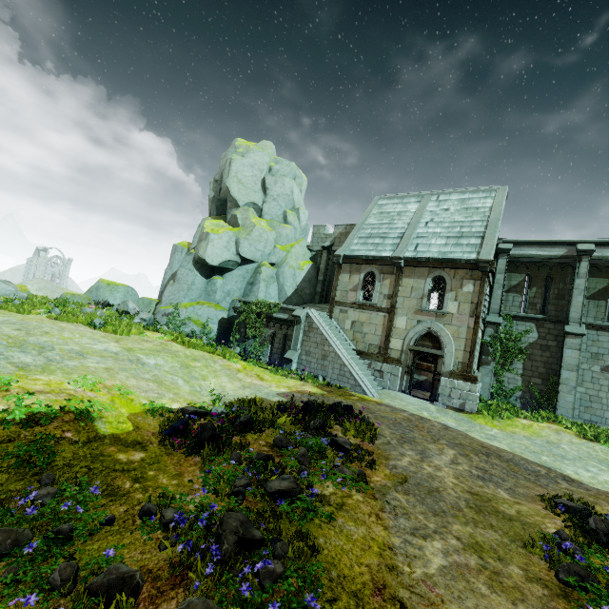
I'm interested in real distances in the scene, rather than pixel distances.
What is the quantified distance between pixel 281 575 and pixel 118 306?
834 inches

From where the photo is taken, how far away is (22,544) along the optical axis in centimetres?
333

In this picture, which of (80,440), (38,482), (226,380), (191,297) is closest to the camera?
(38,482)

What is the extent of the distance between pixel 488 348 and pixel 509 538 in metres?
14.9

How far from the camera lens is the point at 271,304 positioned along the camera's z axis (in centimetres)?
1886

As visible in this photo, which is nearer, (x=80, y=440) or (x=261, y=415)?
(x=80, y=440)

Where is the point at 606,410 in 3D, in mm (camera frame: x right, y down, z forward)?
(15177, 5330, 15297)

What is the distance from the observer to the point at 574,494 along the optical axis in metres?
7.94

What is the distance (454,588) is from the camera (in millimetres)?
3967

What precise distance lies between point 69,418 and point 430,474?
7837 mm

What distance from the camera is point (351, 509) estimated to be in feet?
17.4

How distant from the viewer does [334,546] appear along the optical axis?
4324mm

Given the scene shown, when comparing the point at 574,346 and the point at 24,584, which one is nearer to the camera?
the point at 24,584

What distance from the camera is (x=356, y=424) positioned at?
9648 mm

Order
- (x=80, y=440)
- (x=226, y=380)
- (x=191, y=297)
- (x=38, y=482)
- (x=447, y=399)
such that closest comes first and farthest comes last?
(x=38, y=482) → (x=80, y=440) → (x=226, y=380) → (x=447, y=399) → (x=191, y=297)

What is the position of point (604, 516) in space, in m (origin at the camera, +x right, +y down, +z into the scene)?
(6.66, 4.70, 6.75)

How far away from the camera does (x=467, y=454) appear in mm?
9273

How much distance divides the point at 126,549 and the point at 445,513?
209 inches

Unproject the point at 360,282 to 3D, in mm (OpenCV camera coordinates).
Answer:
(3456, -1388, 18906)

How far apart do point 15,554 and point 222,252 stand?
20.1 meters

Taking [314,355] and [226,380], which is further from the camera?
[314,355]

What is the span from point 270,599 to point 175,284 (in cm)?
2171

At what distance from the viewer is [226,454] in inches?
253
